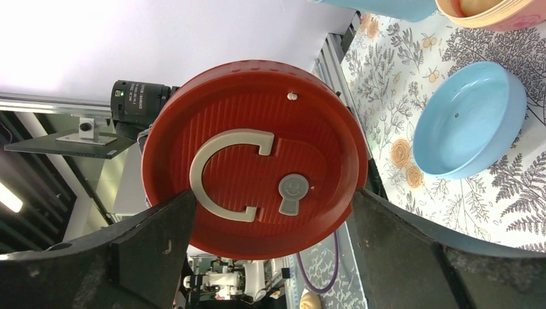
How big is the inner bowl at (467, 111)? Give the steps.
Actual size: about 10.4 cm
Edges: (431, 174), (507, 72)
Size in pixels = sqrt((507 - 431)^2 + (174 - 72)^2) = 127 px
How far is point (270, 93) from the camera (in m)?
0.12
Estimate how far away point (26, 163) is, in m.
2.93
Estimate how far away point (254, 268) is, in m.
1.05
